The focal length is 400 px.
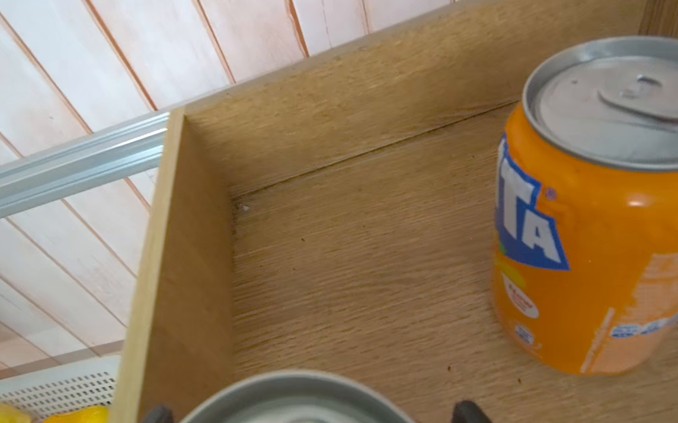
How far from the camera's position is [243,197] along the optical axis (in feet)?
0.984

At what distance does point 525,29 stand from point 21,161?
0.403 m

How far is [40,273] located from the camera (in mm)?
445

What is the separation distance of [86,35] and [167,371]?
0.832ft

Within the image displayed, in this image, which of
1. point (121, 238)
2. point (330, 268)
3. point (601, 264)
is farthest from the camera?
point (121, 238)

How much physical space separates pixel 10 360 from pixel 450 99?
684 mm

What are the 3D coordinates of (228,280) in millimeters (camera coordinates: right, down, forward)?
(-70, 40, 242)

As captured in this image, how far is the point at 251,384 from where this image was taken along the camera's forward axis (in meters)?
0.078

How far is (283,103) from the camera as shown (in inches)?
10.13

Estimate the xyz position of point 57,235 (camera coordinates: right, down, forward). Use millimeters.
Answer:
(-308, 24, 411)

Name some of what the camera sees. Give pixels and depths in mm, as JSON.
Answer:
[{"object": "orange can", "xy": [627, 220], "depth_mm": 109}]

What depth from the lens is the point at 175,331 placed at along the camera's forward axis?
0.167 m

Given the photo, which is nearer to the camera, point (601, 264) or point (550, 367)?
point (601, 264)

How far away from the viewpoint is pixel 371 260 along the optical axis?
23.8cm

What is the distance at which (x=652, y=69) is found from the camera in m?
0.118

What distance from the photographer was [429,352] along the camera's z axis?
0.199 metres

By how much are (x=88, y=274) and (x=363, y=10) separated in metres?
0.417

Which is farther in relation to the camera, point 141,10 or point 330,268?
point 141,10
